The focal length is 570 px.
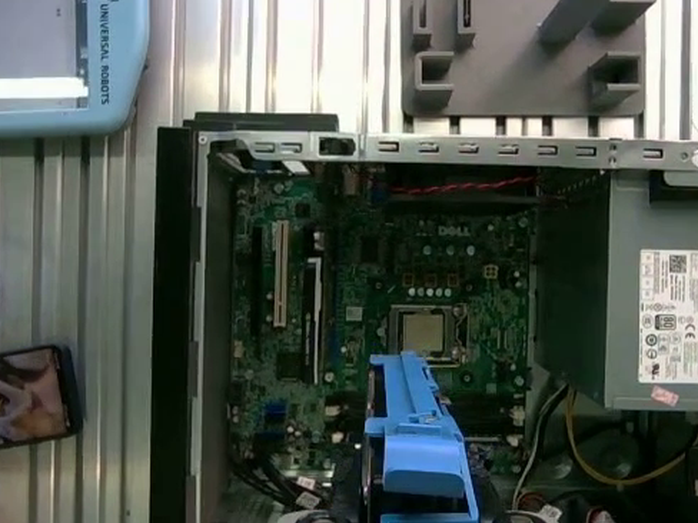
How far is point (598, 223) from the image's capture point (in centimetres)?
33.7

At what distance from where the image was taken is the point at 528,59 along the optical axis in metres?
0.473

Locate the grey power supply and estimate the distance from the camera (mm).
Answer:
(584, 290), 357 mm

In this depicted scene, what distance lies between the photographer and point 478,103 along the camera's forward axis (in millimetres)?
475

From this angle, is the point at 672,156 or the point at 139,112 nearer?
the point at 672,156

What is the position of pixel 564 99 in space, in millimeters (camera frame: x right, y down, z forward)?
(183, -138, 471)

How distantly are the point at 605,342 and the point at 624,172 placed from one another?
0.325 ft

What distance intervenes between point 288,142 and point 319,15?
8.87 inches

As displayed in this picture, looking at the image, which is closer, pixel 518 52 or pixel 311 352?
pixel 311 352

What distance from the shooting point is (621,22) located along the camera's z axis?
459mm

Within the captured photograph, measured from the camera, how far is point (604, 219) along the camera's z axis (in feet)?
1.074

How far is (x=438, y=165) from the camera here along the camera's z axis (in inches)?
12.37

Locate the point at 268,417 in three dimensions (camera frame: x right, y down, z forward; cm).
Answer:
(-6.5, 12.8, 46.5)

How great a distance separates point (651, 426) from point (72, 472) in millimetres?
495

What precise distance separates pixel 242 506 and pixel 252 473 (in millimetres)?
40

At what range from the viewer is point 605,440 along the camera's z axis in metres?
0.463

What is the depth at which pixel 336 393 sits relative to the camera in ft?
1.528

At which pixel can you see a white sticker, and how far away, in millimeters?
(672, 315), 317 millimeters

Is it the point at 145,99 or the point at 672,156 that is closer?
the point at 672,156
